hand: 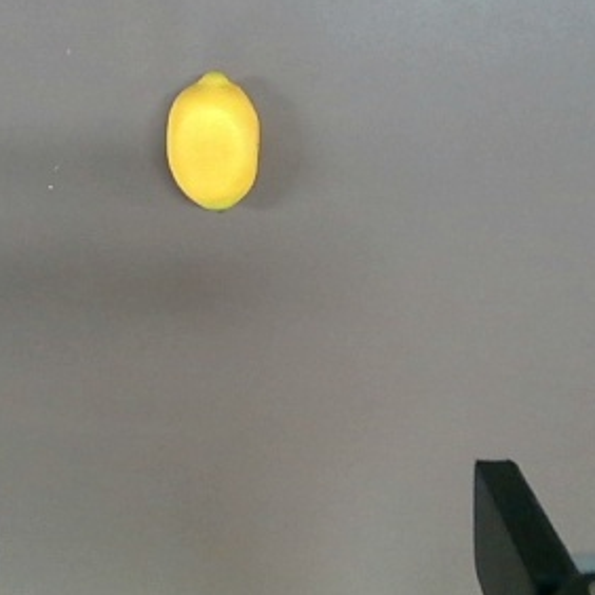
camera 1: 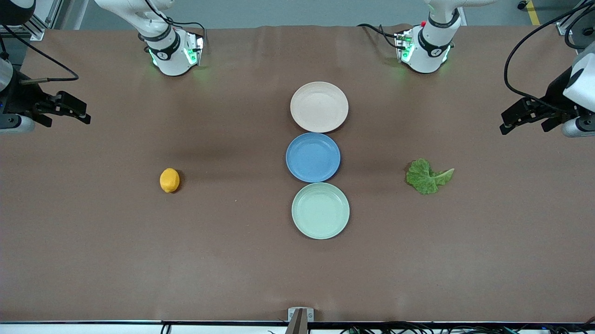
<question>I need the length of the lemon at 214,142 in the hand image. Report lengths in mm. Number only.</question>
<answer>89</answer>
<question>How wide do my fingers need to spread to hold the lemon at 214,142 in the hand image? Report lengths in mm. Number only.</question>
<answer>61</answer>
